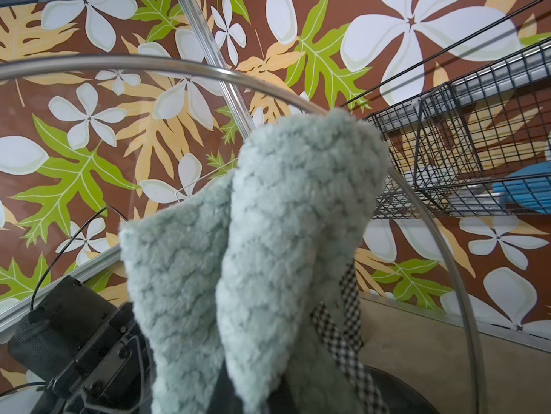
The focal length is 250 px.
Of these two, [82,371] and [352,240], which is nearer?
[352,240]

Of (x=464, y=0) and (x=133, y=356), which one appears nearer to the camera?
(x=133, y=356)

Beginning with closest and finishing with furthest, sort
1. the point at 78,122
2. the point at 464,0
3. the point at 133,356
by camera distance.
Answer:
the point at 133,356 < the point at 464,0 < the point at 78,122

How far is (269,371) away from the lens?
6.6 cm

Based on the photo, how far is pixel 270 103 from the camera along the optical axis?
65.8cm

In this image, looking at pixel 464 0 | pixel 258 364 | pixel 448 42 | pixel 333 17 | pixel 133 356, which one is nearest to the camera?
pixel 258 364

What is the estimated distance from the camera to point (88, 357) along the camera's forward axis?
0.549 ft

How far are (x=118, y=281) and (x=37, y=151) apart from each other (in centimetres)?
31.0

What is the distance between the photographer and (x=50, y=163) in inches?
19.28

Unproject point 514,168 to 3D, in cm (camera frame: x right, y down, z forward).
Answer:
(32.3, -5.0, 38.4)

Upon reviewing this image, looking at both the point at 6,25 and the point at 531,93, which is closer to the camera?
the point at 531,93

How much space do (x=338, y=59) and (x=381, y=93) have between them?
100mm

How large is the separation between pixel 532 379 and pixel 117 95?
90.1 centimetres

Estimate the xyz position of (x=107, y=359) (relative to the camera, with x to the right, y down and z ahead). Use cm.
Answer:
(-11.1, 9.4, 15.9)

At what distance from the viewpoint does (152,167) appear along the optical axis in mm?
610

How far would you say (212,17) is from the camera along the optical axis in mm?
655

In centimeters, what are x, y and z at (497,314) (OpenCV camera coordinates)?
(39.3, 17.8, 50.8)

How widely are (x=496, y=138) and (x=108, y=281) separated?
0.738 metres

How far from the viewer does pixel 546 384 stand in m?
0.398

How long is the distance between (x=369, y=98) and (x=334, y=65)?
88mm

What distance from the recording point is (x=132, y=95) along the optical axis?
1.942 ft

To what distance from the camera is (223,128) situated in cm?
73.3

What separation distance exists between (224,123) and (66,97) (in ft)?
1.269
